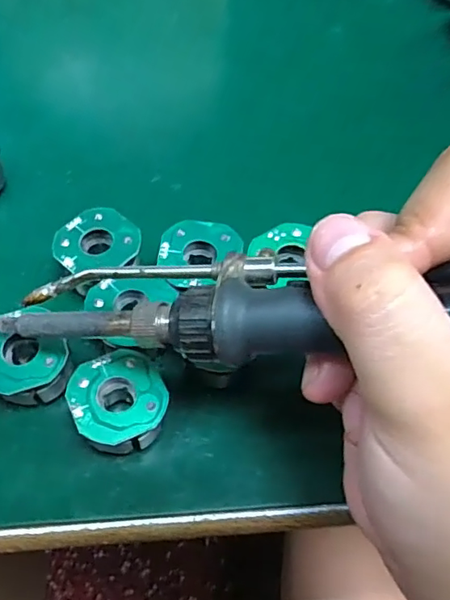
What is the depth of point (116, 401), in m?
0.169
